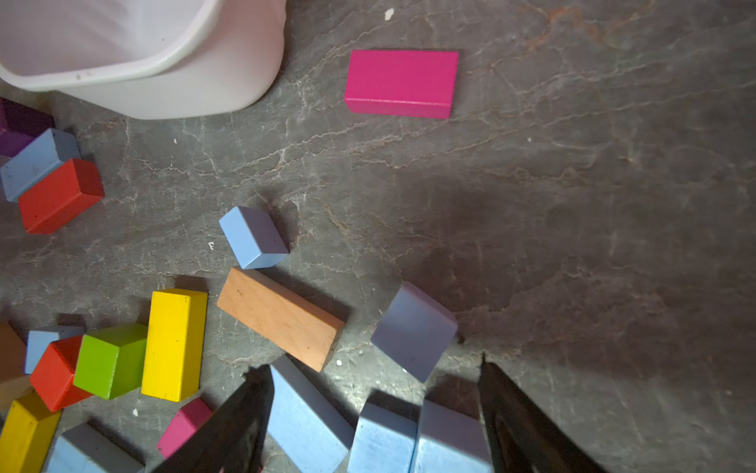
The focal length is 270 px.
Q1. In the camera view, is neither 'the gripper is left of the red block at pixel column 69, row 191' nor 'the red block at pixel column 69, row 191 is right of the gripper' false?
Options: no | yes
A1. no

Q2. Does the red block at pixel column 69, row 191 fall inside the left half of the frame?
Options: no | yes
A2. yes

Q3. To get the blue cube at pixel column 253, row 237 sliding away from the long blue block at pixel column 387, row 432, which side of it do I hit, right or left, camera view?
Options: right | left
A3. right

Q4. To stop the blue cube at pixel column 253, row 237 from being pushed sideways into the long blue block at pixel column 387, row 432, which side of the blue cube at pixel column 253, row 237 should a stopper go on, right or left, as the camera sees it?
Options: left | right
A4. right

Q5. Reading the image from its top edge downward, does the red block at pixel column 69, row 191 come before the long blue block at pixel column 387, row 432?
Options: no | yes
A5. yes

